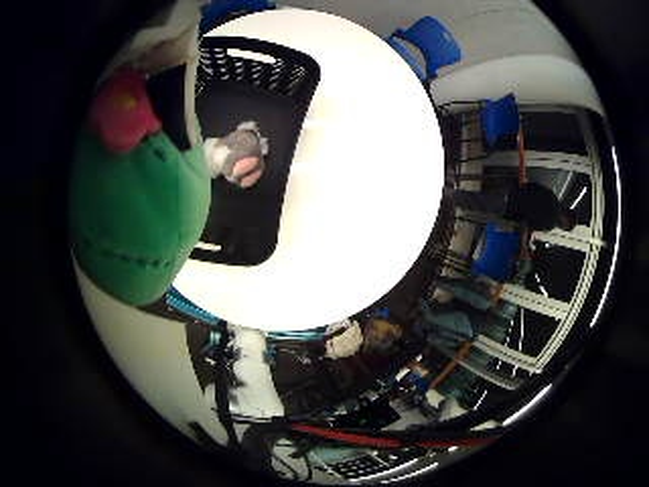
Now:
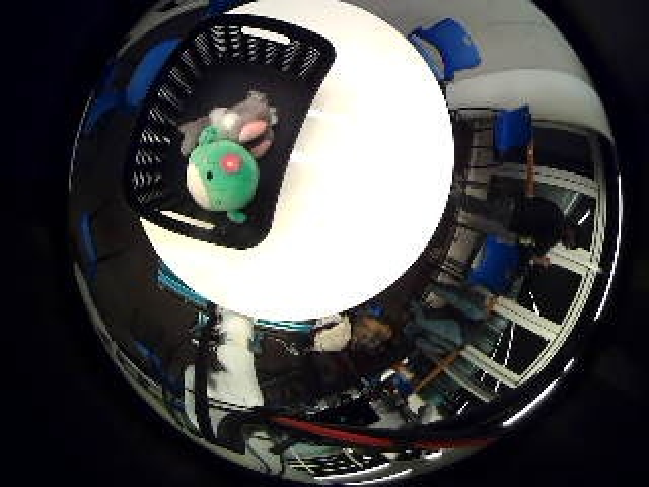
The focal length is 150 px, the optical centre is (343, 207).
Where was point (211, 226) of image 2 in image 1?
[218, 247]
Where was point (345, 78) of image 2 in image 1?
[332, 90]
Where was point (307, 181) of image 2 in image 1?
[305, 194]
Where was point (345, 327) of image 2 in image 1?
[355, 332]
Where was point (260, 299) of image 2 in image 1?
[270, 312]
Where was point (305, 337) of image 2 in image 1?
[317, 345]
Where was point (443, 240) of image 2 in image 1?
[442, 236]
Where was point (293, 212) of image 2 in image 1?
[294, 225]
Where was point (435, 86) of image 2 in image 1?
[418, 85]
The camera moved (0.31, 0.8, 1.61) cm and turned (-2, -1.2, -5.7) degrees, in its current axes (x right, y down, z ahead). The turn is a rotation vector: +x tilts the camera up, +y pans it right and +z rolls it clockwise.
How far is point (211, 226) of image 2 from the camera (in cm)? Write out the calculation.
Match in image 1: (218, 247)
Lens distortion: too large to triangulate
Depth by eye ≈ 19.3 cm
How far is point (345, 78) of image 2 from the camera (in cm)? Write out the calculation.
Match in image 1: (332, 90)
Lens distortion: too large to triangulate
Depth by eye ≈ 31.3 cm
